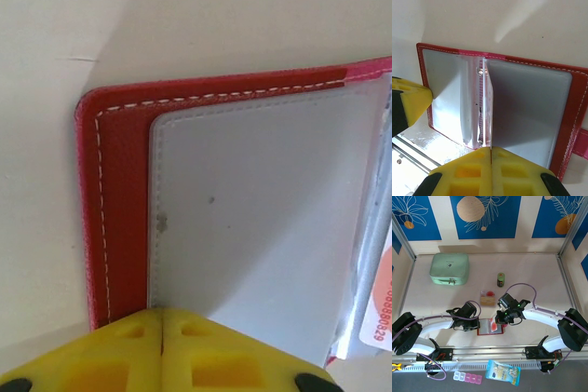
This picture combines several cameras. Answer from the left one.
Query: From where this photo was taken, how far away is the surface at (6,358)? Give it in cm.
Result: Roughly 7.9 cm from the viewpoint.
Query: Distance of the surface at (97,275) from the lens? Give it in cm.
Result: Approximately 8.2 cm.
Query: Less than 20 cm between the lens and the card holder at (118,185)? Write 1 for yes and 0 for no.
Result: 1
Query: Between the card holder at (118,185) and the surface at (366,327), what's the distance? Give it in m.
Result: Around 0.109 m, point to point.
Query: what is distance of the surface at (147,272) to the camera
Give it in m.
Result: Maybe 0.088 m.
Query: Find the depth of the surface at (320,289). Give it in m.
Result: About 0.133 m from the camera.
